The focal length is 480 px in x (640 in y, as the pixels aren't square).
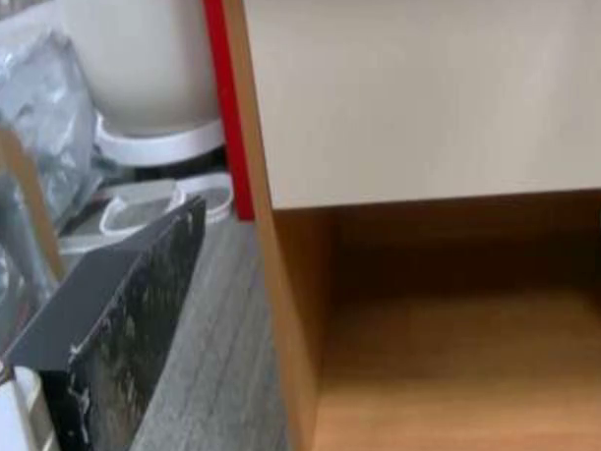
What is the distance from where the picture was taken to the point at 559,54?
0.262 meters

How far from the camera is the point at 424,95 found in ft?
0.938

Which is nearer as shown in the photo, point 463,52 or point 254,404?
point 463,52

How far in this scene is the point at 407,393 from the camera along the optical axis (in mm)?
471

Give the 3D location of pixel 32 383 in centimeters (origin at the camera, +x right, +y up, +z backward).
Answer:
(-4.0, -1.8, -7.7)

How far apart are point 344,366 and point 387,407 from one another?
0.063 metres

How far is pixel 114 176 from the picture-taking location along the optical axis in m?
1.023

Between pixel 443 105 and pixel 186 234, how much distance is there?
0.694 ft

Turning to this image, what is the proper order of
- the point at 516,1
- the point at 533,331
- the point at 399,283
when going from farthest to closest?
the point at 399,283
the point at 533,331
the point at 516,1

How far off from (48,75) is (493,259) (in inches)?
33.02

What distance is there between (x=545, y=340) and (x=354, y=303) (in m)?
0.219

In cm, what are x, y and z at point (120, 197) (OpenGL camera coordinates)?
(-35.7, 4.5, -100.2)

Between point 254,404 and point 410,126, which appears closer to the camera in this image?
point 410,126

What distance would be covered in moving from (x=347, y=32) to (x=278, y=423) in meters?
0.388

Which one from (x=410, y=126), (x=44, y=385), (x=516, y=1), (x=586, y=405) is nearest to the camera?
(x=44, y=385)

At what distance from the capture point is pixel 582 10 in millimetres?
251

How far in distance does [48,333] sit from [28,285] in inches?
26.09

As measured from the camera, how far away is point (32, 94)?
93.0cm

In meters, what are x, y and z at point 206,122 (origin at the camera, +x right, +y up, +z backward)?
(-0.190, 0.160, -0.999)

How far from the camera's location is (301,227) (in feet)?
1.402

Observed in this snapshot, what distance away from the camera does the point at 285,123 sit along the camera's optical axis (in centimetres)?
30.8

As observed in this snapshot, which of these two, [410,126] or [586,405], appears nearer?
[410,126]

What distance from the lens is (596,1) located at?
0.247 m
